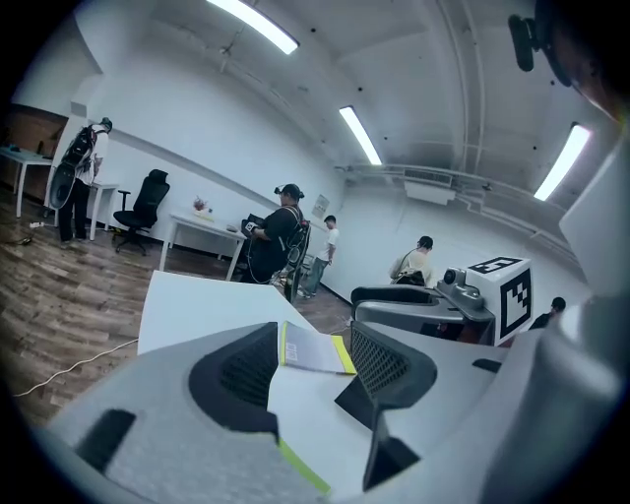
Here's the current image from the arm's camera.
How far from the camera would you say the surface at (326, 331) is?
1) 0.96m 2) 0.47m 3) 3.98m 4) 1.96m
4
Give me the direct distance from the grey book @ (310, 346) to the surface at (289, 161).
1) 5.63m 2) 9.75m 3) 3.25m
3
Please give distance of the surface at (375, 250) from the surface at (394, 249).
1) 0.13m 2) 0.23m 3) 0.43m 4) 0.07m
3
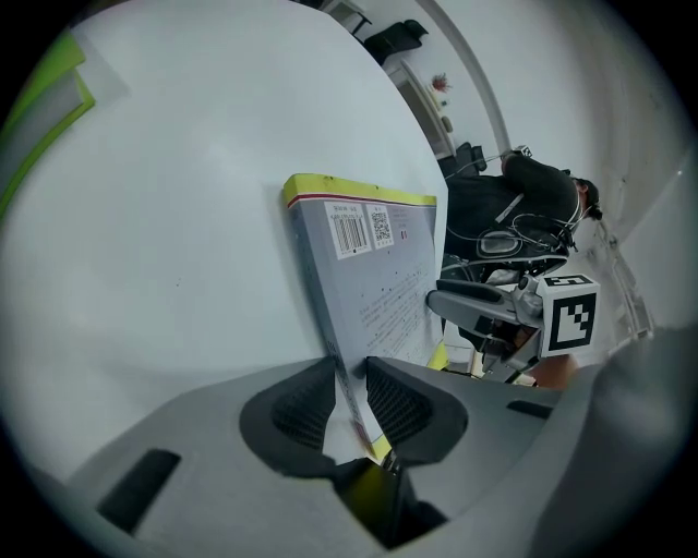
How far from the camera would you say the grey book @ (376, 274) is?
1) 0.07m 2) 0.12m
2
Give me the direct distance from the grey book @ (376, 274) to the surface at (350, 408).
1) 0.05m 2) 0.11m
2
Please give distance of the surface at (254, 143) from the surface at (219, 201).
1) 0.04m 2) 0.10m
1
